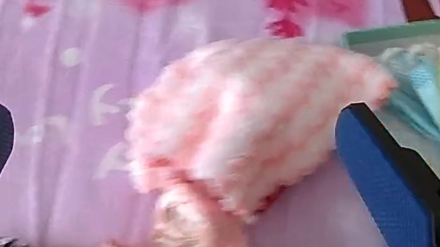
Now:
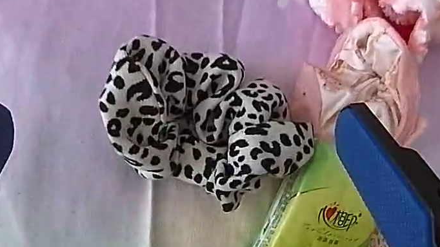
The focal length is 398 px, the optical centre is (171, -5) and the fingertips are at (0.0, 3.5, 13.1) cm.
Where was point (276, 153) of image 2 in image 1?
out of view
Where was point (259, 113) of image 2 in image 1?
out of view
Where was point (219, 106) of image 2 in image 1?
out of view
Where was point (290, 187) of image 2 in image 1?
out of view
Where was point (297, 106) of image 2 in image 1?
out of view
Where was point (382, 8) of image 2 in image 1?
[186, 172]
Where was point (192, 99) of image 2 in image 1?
out of view
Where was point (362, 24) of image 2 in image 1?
[168, 193]
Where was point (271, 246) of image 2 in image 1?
out of view
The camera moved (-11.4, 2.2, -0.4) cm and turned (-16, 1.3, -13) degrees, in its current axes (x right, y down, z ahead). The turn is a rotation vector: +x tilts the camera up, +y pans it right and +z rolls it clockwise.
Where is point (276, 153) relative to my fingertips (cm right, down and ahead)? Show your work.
Same point in image 1: out of view, so can't triangulate
Depth by eye ~ 12.6 cm
Right of the camera ~ 3.6 cm
Down from the camera ~ 5.5 cm
Offset = (right, down, depth) - fingertips = (3.6, 5.5, 12.6) - (0.0, 3.5, 13.1) = (3.6, 2.0, -0.5) cm
Between the fingers? maybe
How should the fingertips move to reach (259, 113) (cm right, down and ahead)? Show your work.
Same point in image 1: out of view, so can't triangulate
Depth by eye ~ 14.1 cm
Right of the camera ~ 3.3 cm
Down from the camera ~ 4.4 cm
Offset = (right, down, depth) - fingertips = (3.3, 4.4, 14.1) - (0.0, 3.5, 13.1) = (3.3, 0.9, 1.0) cm
Between the fingers? maybe
